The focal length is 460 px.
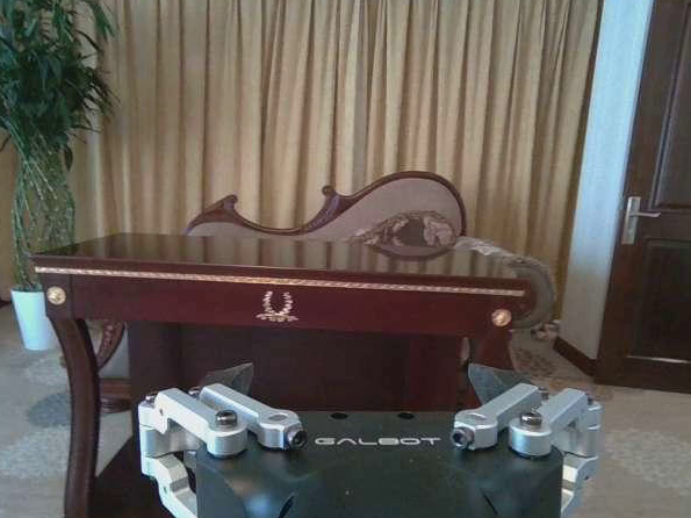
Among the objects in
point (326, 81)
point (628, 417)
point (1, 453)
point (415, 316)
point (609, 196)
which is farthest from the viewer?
point (326, 81)

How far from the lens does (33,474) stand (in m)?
1.51

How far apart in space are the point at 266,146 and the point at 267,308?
2.23 metres

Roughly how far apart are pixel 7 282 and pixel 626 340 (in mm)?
3962

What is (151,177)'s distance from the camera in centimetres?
311.4

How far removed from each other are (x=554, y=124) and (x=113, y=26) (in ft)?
9.90

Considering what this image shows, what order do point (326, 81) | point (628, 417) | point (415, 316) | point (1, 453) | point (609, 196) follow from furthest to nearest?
1. point (326, 81)
2. point (609, 196)
3. point (628, 417)
4. point (1, 453)
5. point (415, 316)

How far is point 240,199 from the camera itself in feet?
10.30

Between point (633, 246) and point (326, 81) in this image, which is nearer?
point (633, 246)

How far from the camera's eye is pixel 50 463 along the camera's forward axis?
1564 mm

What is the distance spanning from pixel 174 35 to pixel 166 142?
685 millimetres

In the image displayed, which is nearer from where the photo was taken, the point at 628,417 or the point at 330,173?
the point at 628,417

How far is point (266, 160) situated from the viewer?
3.12 meters

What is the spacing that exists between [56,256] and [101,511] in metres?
0.74

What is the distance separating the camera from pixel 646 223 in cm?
227.1

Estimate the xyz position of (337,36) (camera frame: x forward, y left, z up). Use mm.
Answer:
(2985, 54, 1456)

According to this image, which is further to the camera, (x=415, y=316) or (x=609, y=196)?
(x=609, y=196)

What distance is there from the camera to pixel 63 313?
1.10m

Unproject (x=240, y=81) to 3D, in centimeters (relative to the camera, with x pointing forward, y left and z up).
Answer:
(303.8, 69.9, 118.4)

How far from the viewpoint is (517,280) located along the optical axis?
1.06 meters

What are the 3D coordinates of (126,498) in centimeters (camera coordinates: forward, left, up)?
(129.0, 63.9, -69.9)

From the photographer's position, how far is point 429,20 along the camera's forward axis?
118.47 inches

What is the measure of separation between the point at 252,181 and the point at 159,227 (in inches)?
29.43
